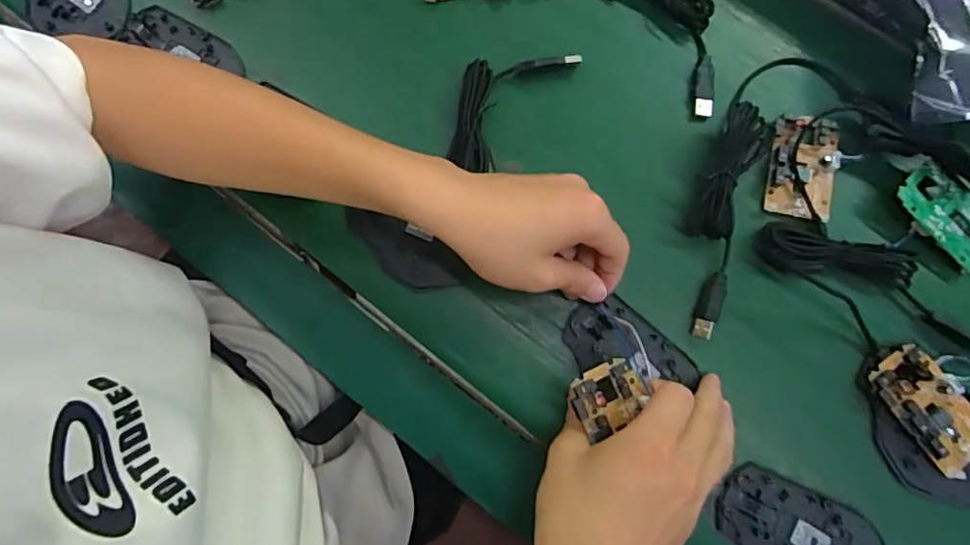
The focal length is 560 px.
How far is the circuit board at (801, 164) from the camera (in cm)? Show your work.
Opposite edges: (811, 117), (793, 219)
Physical span ≈ 7.5 cm
Apparent span = √((811 − 793)² + (219 − 117)²) = 104 px
Depth = focal length × physical span / apparent span = 560 × 7.5 / 104 = 40.4 cm
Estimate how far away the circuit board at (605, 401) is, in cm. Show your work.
Opposite edges: (570, 411), (648, 365)
Physical span ≈ 5.5 cm
Apparent span = √((648 − 570)² + (411 − 365)²) = 91 px
Depth = focal length × physical span / apparent span = 560 × 5.5 / 91 = 33.8 cm
